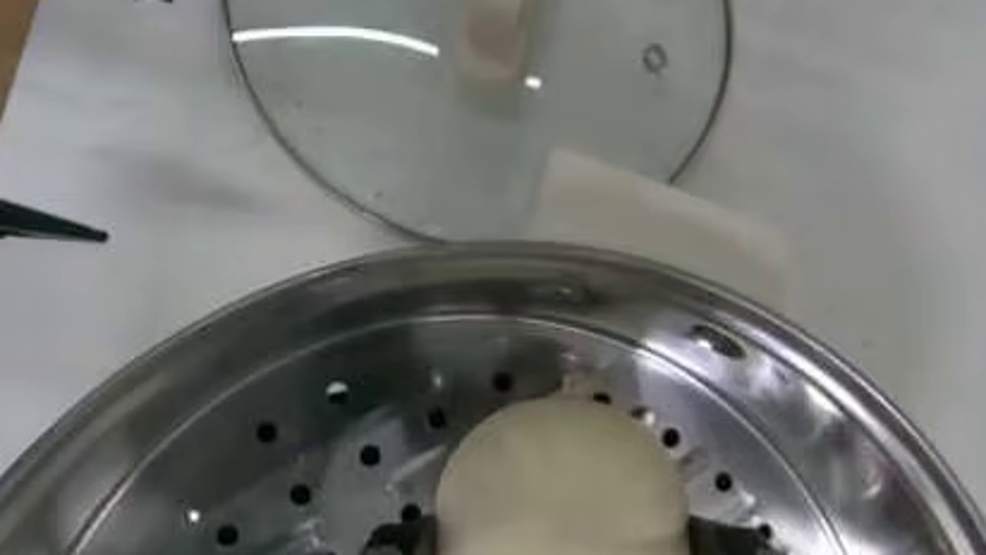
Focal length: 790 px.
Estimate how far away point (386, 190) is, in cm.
40.7
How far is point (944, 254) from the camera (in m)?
0.47
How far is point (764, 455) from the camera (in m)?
0.25
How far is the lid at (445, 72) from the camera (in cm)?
43.5
